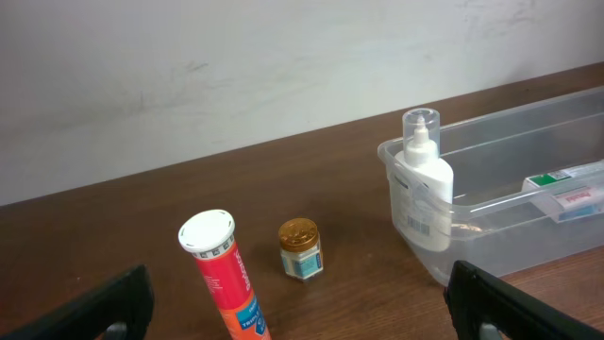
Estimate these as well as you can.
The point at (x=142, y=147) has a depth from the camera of 0.582 meters.
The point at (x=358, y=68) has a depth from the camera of 0.604 meters.
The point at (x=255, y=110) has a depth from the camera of 0.597 meters.
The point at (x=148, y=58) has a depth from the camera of 0.516 meters.
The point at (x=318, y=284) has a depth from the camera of 0.300 meters.
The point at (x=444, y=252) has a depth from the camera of 0.257 meters.
